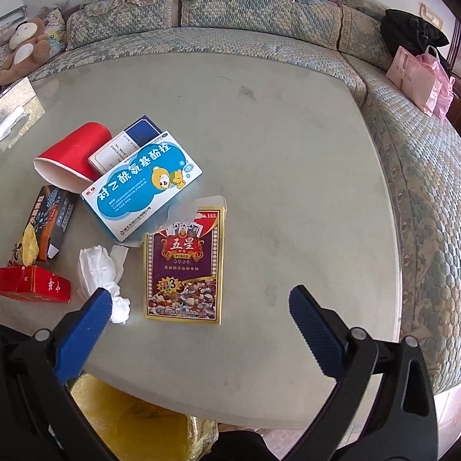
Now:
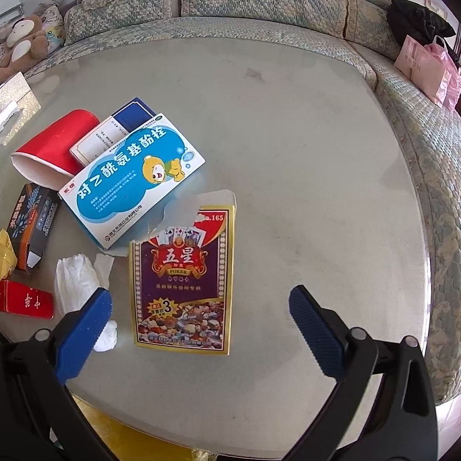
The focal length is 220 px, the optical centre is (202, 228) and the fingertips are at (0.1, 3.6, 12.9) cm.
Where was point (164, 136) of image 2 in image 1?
[169, 151]
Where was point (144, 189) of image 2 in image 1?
[153, 194]
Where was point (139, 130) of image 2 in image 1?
[148, 145]
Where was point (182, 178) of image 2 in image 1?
[183, 186]
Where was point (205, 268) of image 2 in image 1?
[202, 253]
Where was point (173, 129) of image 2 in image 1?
[176, 144]
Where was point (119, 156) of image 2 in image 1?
[132, 166]
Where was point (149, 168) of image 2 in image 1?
[157, 177]
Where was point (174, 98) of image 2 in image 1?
[173, 111]
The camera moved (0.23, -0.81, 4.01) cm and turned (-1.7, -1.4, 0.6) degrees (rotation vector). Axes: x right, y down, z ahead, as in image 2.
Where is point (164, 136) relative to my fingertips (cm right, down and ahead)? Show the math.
Same point in image 1: (169, 151)
Lens distortion: small
Corrected for the turn = (169, 151) rotated by (1.7, 1.4, -0.6) degrees = (173, 144)
Parallax in x = 173 - 164 = 9 px, too small to triangulate
Estimated depth: about 16.8 cm
Right of the camera: about -3.1 cm
Down from the camera: about -7.6 cm
From the fingertips = (right, down, depth) - fingertips = (-3.1, -7.6, 16.8) - (0.1, 3.6, 12.9) = (-3.2, -11.2, 3.9) cm
Would the fingertips close on that exact spot? no
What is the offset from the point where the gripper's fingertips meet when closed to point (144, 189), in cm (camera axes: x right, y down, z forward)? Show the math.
Same point in image 1: (153, 194)
Lens distortion: small
Corrected for the turn = (153, 194) rotated by (1.7, 1.4, -0.6) degrees = (158, 188)
Parallax in x = 158 - 144 = 14 px
Pixels from centre = 158 - 202 = -44 px
Depth = (focal length * move right - pixels from centre * move ahead) / parallax = (220 * 0.23 - (-44) * 4.01) / 14 = (50.6 - (-176.44)) / 14 = 227.04 / 14 = 16.2 cm
Right of the camera = (x - centre x) * depth / focal length = (144 - 202) * 16.2 / 220 = -4.3 cm
Down from the camera = (y - centre y) * depth / focal length = (189 - 228) * 16.2 / 220 = -2.9 cm
From the fingertips = (right, down, depth) - fingertips = (-4.3, -2.9, 16.2) - (0.1, 3.6, 12.9) = (-4.4, -6.5, 3.3) cm
Would the fingertips close on that exact spot? no
